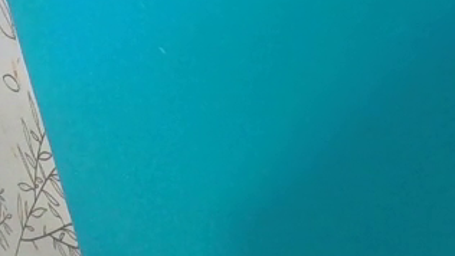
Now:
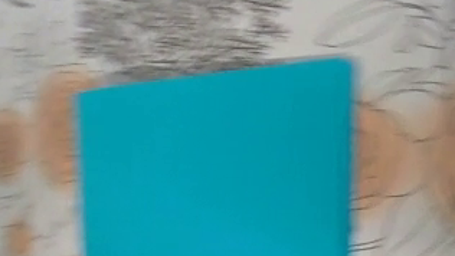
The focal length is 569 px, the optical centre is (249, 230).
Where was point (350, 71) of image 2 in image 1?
out of view
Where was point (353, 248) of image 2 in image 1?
out of view
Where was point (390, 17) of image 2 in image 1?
out of view
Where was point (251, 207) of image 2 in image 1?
out of view
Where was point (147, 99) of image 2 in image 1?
out of view
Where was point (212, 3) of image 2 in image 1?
out of view
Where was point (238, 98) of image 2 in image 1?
out of view
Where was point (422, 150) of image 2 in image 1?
out of view
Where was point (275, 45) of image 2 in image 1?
out of view
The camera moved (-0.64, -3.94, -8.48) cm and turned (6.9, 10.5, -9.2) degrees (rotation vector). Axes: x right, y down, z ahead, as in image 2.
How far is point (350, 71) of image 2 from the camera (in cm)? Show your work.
Match in image 1: out of view, so can't triangulate
Depth ~ 13.2 cm
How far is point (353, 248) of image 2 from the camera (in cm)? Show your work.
Match in image 1: out of view, so can't triangulate
Depth ~ 13.6 cm
